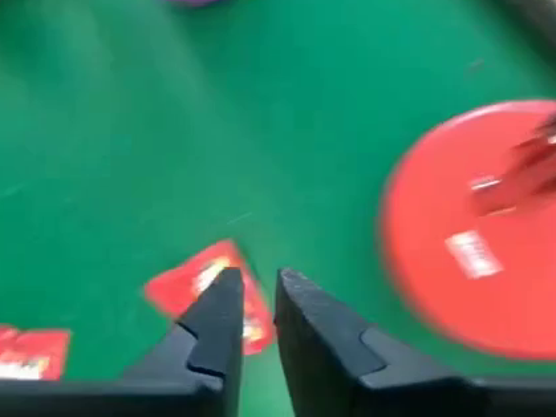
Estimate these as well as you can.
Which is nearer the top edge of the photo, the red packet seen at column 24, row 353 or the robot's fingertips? The robot's fingertips
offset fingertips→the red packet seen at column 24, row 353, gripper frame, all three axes Left by 17.5 centimeters, down by 16.9 centimeters, forward by 19.2 centimeters
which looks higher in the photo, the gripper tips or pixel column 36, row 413 The gripper tips
